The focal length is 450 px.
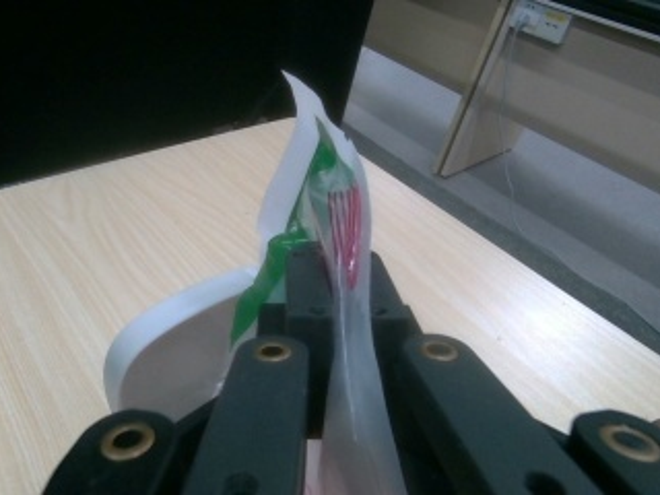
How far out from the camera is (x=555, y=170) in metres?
2.163

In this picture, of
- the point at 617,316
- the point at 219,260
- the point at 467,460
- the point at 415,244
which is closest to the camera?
the point at 467,460

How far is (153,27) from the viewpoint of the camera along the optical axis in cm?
73.0

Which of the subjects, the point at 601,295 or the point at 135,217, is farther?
the point at 601,295

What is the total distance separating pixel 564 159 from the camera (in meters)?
2.252

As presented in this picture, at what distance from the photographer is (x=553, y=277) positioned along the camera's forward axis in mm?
1602

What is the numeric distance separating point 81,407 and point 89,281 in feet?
0.370

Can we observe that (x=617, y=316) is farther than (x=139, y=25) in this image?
Yes

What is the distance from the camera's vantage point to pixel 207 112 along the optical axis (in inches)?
36.60

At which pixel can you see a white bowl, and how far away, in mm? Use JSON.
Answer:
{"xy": [180, 349], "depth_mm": 144}

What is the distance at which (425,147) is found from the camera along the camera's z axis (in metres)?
2.093

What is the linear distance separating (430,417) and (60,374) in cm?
30.9

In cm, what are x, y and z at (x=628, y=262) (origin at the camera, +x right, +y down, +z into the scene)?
(108.2, 5.7, 174.4)

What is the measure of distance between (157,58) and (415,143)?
1.521 m

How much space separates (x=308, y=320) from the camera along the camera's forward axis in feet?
0.266

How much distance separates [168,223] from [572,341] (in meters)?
0.387

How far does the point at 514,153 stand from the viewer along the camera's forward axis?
7.265 feet

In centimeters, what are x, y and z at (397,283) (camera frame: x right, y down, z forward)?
(6.2, 3.4, 43.0)
